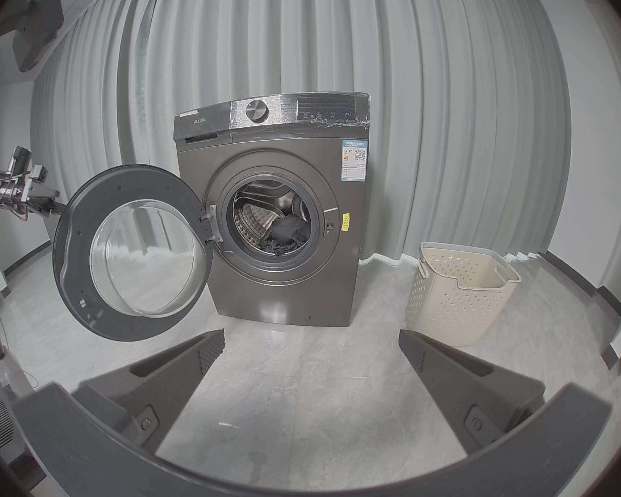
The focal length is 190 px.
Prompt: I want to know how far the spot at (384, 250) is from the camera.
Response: Maybe 1256 millimeters.

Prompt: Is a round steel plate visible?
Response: no

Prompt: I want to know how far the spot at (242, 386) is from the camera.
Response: It's roughly 541 millimeters from the lens.

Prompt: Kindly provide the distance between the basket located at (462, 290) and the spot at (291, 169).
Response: Around 663 millimeters, point to point.

